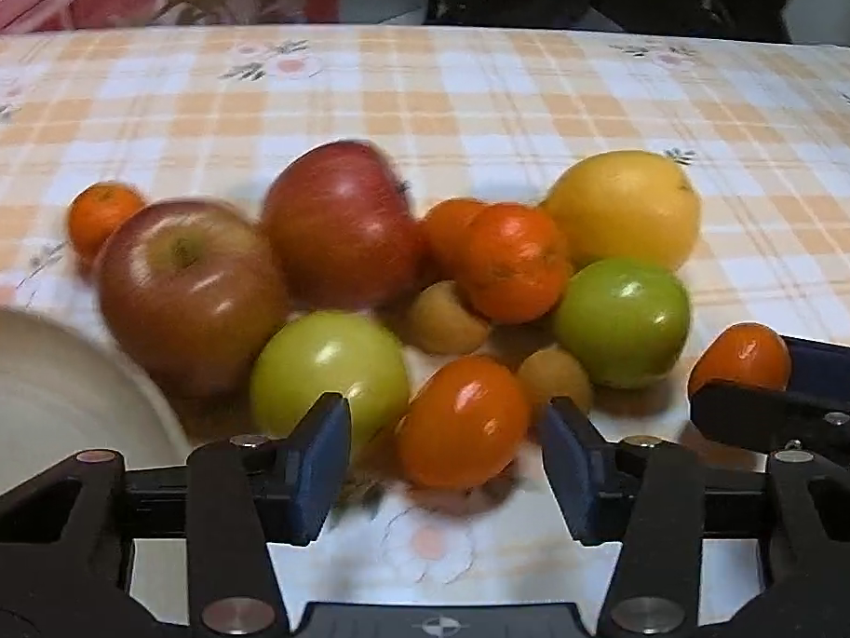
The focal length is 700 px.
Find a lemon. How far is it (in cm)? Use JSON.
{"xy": [626, 201], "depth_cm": 25.2}
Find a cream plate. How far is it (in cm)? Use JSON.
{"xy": [77, 386], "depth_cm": 20.1}
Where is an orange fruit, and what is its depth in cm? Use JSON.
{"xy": [103, 206], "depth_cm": 25.1}
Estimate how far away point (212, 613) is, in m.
0.06
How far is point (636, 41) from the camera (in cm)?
50.0
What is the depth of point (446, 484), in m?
0.19
